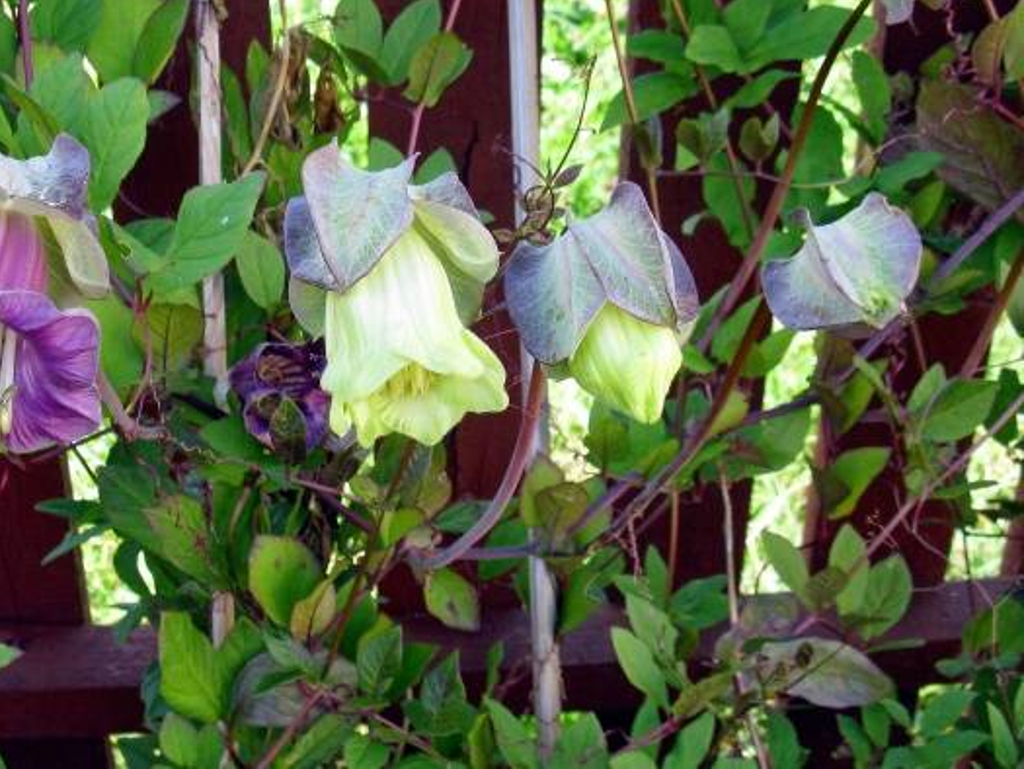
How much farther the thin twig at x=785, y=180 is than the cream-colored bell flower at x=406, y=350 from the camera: 8.6 centimeters.
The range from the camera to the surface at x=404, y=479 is 52.8 centimeters.
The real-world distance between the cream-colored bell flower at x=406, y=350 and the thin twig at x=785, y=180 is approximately 12.2 centimeters.
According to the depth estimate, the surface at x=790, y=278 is 44.2 centimeters from the camera.
